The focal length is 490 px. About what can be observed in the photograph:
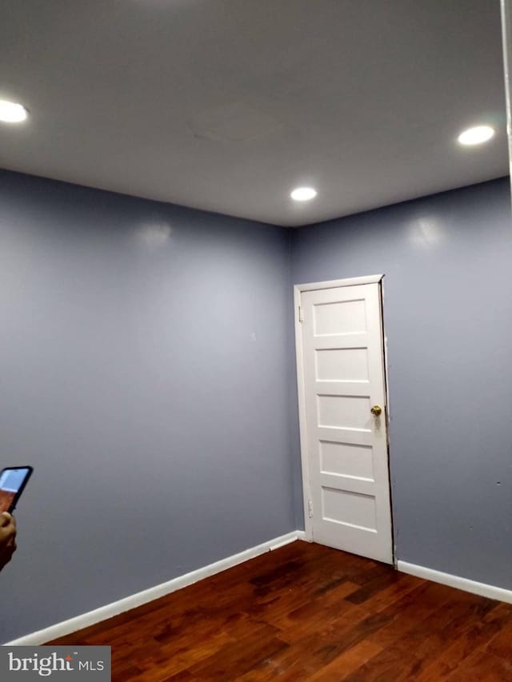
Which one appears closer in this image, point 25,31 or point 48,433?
point 25,31

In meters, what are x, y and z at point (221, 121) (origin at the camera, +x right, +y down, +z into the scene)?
(-0.15, -0.95, 2.11)

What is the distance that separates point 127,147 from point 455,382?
2.37m

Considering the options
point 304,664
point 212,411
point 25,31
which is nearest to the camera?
point 25,31

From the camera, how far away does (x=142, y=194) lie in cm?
308

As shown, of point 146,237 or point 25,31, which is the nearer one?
point 25,31

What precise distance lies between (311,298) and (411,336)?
912 millimetres

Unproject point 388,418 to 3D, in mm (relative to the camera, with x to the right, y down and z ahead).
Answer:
(940, 551, 3455)

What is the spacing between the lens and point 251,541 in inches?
145

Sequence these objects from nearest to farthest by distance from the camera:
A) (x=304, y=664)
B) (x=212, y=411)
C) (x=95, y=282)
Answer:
(x=304, y=664) < (x=95, y=282) < (x=212, y=411)

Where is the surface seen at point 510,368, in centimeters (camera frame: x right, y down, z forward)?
(151, 16, 289)

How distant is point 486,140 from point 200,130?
4.59 feet

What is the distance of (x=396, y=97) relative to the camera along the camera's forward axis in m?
1.96

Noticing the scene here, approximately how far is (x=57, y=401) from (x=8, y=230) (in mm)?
954

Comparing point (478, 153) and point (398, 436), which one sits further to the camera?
point (398, 436)

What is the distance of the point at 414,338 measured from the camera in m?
3.32

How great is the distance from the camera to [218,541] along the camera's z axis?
3.46 m

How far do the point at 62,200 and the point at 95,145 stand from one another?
0.61 m

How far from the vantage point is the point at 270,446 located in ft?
12.6

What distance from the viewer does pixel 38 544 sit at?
259 centimetres

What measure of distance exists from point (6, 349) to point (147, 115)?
55.1 inches

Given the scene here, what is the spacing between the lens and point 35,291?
266 cm

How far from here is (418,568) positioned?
10.8 ft
